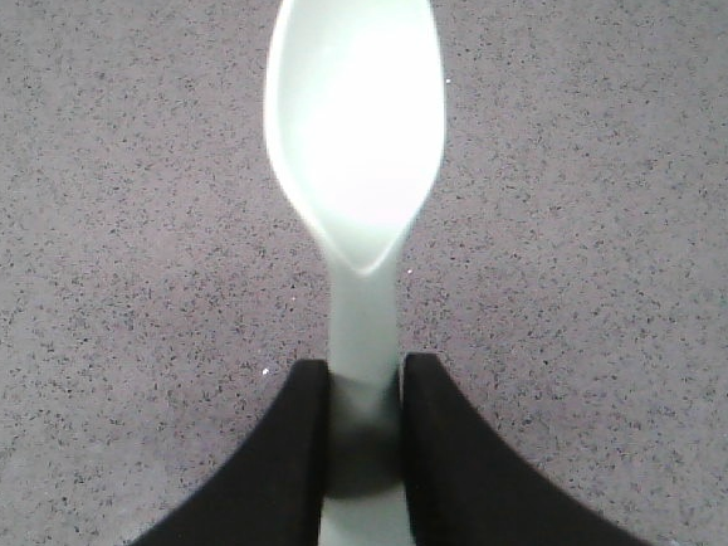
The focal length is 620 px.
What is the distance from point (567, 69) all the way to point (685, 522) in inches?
11.97

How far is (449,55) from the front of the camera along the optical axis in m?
0.450

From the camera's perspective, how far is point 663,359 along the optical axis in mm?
389

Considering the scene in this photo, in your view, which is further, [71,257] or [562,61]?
[562,61]

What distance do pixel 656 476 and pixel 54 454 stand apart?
1.125 feet

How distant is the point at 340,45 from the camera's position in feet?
0.364

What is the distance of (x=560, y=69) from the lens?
0.450m

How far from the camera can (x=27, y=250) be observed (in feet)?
1.285

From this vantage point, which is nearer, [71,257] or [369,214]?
[369,214]

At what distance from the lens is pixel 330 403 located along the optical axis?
112 millimetres

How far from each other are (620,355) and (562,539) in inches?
13.87

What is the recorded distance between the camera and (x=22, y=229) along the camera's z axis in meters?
0.396

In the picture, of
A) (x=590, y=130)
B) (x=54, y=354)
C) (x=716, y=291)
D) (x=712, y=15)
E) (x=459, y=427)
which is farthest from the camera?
(x=712, y=15)

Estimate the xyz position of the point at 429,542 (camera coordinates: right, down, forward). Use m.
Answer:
(0.009, 0.039, 0.093)

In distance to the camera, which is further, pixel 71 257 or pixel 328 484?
pixel 71 257

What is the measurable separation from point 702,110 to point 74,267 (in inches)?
17.34

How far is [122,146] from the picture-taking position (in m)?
0.416

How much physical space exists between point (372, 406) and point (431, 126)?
5.8 centimetres

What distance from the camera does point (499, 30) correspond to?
45.8cm

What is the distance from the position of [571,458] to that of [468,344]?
86 millimetres

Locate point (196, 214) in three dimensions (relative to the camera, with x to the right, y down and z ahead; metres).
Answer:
(-0.109, -0.038, 0.404)

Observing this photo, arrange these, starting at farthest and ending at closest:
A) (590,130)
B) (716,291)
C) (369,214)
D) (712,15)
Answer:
(712,15)
(590,130)
(716,291)
(369,214)

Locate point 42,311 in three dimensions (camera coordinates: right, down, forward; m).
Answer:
(-0.195, 0.023, 0.381)
